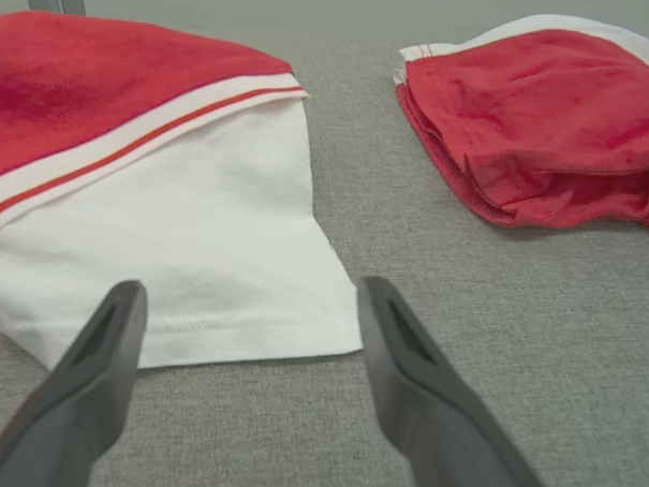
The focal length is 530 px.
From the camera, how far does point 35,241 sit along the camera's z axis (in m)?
0.16

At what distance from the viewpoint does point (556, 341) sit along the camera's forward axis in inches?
8.26

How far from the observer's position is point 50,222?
17.1 centimetres

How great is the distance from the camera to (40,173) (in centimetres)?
17.9

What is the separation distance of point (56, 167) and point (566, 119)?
8.87 inches

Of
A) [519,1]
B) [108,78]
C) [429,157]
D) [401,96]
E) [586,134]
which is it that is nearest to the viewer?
[108,78]

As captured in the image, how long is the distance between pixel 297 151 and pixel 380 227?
0.05m

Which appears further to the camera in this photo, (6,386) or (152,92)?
(152,92)

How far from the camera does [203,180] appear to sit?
8.40 inches

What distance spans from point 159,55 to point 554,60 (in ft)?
0.69

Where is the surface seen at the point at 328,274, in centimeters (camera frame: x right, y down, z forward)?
(0.1, 1.2, 20.7)

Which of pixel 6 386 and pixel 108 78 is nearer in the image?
pixel 6 386

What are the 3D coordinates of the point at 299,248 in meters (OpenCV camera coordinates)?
(-0.010, 0.002, 0.213)

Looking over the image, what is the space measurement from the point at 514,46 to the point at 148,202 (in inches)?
9.15

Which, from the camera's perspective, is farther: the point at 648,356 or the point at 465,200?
the point at 465,200

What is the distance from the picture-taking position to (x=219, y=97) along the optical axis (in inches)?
8.74

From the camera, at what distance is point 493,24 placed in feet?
2.68

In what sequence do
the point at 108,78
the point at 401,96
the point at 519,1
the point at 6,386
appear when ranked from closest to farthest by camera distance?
the point at 6,386
the point at 108,78
the point at 401,96
the point at 519,1

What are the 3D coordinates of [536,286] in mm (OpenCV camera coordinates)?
(83, 18, 228)

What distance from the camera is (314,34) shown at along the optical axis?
1.368 feet

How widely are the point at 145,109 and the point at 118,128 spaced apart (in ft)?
0.05

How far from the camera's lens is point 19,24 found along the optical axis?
20.1 cm

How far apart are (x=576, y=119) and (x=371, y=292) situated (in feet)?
0.64
